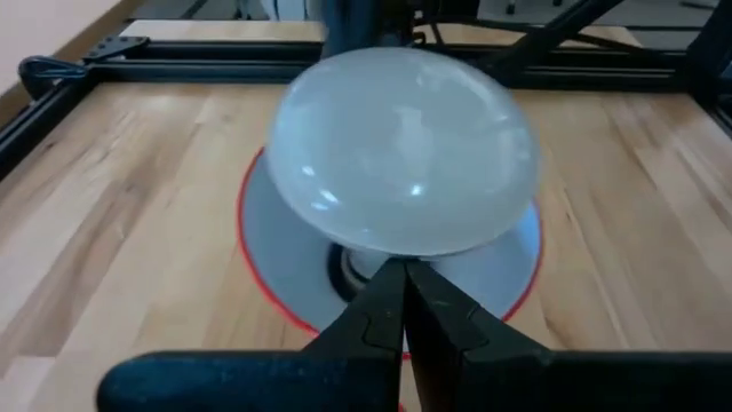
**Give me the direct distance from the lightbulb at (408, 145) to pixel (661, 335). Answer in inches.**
~10.0 inches

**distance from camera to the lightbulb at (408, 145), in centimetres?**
~11.2 centimetres

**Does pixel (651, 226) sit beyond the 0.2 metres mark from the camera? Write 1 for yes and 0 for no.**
1

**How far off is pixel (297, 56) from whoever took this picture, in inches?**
~18.7 inches

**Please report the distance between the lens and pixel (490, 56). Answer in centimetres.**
~44.3 centimetres

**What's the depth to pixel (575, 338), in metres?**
~0.248 metres

